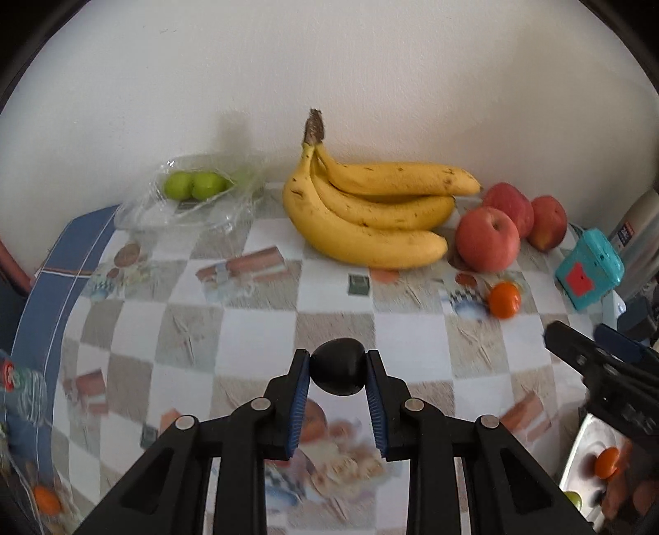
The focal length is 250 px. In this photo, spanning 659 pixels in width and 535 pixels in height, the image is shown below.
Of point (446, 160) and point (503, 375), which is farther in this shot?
point (446, 160)

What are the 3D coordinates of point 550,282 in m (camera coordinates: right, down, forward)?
(0.287, -0.010, 0.244)

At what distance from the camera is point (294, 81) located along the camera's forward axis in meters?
0.21

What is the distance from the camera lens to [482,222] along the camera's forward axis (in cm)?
21.5

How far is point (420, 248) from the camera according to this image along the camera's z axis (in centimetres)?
22.3

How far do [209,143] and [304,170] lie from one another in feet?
0.55

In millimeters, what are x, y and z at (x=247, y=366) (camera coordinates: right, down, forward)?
(-70, 62, 190)

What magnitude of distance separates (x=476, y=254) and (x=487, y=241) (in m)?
0.02

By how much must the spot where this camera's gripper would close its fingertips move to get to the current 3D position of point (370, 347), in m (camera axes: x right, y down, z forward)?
(0.030, 0.012, 0.069)

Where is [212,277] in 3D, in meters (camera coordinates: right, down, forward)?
(-0.122, -0.013, 0.234)

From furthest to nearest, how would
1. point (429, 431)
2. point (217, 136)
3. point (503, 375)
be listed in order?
1. point (217, 136)
2. point (503, 375)
3. point (429, 431)

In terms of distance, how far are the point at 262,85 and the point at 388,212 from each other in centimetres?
21.2

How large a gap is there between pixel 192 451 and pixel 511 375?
0.25m

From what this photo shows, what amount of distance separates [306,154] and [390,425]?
233 mm

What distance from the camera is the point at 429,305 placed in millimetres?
221

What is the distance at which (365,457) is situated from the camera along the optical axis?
15.6 centimetres

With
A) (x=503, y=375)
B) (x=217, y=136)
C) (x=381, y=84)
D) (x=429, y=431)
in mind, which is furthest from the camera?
(x=217, y=136)

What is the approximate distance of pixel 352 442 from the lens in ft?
0.53

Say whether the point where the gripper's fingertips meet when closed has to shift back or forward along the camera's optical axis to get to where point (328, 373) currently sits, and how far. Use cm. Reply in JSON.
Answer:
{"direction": "back", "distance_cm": 2.1}

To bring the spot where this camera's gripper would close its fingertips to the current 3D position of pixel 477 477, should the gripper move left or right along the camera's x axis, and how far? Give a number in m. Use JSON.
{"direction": "right", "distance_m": 0.040}

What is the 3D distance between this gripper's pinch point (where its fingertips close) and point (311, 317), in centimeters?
8.6

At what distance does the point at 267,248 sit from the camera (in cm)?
25.8

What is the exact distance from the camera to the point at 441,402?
0.578 ft

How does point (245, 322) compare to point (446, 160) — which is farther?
point (446, 160)

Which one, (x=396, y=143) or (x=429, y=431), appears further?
(x=396, y=143)

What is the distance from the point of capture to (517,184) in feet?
0.94

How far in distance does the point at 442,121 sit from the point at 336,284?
24.1cm
